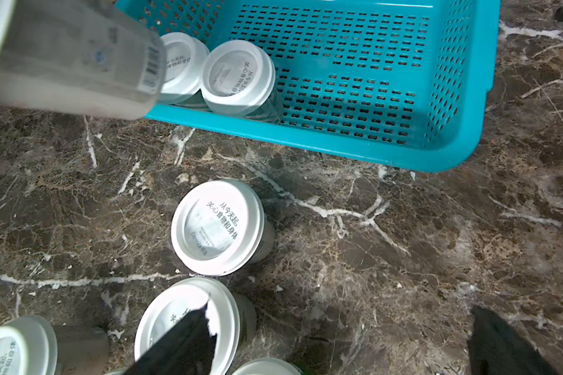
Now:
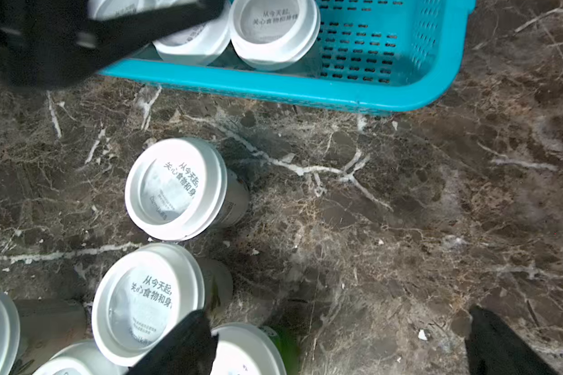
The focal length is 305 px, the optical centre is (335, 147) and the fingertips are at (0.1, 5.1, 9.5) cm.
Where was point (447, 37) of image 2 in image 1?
[469, 110]
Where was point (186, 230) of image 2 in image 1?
[226, 267]
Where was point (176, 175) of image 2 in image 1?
[217, 213]
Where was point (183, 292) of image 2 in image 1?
[223, 327]
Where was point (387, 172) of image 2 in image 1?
[405, 219]
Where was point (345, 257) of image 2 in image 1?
[365, 298]
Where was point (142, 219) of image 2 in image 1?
[186, 254]
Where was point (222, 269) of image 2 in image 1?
[248, 304]
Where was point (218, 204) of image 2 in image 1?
[255, 243]
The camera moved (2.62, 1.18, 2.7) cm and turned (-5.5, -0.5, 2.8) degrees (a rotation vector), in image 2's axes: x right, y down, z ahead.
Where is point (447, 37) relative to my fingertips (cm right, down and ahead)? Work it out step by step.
In image 1: (469, 110)
Lens distortion: small, but non-square pixels can throw off triangulation
Depth by eye ≈ 17.3 cm
Right of the camera ≈ 6.3 cm
Down from the camera ≈ -5.8 cm
Offset = (right, down, depth) − fingertips = (6.3, -5.8, 17.3) − (0.1, 5.1, 9.5) = (6.2, -10.9, 7.8) cm
Between the fingers? no
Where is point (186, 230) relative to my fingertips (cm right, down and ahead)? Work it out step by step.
In image 1: (226, 267)
Lens distortion: small
Without the rotation = (226, 267) rotated by (5.5, 0.5, -2.8) degrees = (238, 239)
Parallax in x = 238 − 186 = 52 px
Pixels from centre = 238 − 335 = -97 px
Depth = (focal length × move right − pixels from centre × move ahead) / parallax = (305 × 2.62 − (-97) × 2.7) / 52 = (799.1 − (-261.9)) / 52 = 1061 / 52 = 20.4 cm
Right of the camera ≈ -10.0 cm
Down from the camera ≈ 5.2 cm
Offset = (right, down, depth) − fingertips = (-10.0, 5.2, 20.4) − (0.1, 5.1, 9.5) = (-10.1, 0.1, 10.9) cm
Between the fingers? no
